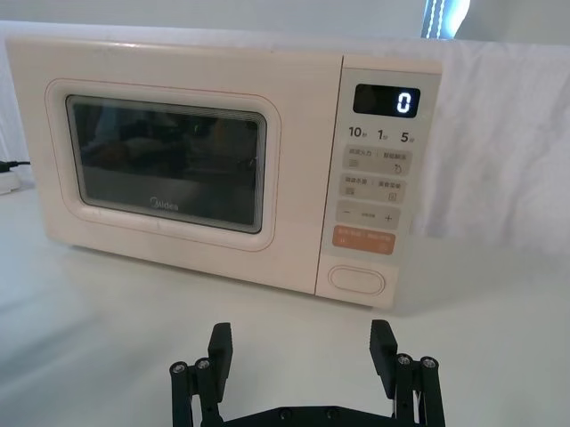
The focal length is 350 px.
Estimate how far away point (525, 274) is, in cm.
48.2
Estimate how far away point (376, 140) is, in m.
0.304
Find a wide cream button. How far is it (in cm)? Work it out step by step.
Pixel: (358, 279)
Edge pixels: (328, 275), (385, 284)
Size in pixels = sqrt((385 - 328)^2 + (284 - 275)^2) = 58 px
Actual size ≈ 5.8 cm
Depth = focal length * actual size / size in pixels = 350 * 5.8 / 58 = 35.0 cm
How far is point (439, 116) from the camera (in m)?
0.578
